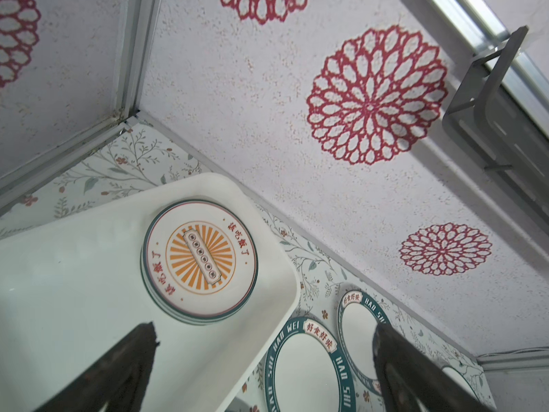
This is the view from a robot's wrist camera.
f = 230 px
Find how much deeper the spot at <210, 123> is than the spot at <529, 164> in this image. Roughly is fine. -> Approximately 20 centimetres.
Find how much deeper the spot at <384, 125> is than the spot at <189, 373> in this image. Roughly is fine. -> Approximately 12 centimetres.
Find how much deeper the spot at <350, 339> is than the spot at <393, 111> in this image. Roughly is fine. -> Approximately 8 centimetres.
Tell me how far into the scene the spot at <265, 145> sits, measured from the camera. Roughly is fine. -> 48 centimetres from the camera.
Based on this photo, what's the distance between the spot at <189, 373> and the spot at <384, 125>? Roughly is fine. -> About 46 centimetres apart.
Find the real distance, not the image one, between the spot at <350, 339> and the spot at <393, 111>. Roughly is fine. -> ~41 centimetres
